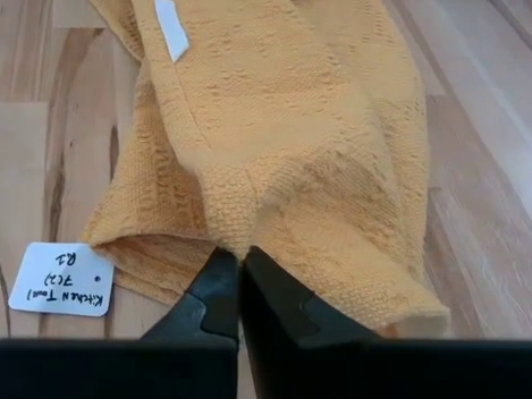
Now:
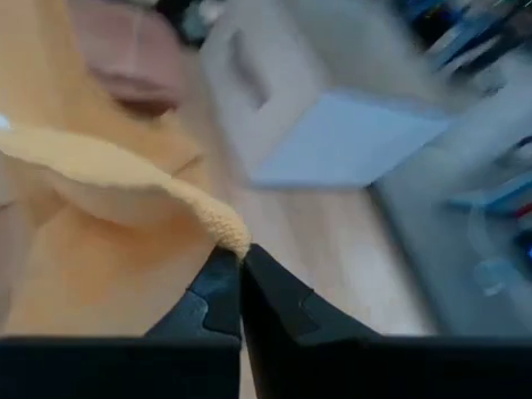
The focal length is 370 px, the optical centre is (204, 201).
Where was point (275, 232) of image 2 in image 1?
[485, 45]
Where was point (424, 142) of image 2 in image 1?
out of view
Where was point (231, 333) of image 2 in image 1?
on the gripper
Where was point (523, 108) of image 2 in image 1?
out of view
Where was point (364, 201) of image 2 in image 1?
out of view
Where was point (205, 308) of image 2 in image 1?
on the gripper
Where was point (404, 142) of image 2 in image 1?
out of view
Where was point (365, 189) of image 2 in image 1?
out of view
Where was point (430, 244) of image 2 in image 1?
out of view
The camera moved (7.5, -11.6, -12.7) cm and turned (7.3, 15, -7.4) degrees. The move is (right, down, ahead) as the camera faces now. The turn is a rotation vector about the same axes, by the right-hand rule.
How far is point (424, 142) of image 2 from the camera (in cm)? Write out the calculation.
Match in image 1: out of view, so can't triangulate
Depth by eye: about 59.9 cm
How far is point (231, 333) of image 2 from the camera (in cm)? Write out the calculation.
Match in image 1: it moves with the camera, so can't triangulate
Depth by eye: about 6.0 cm
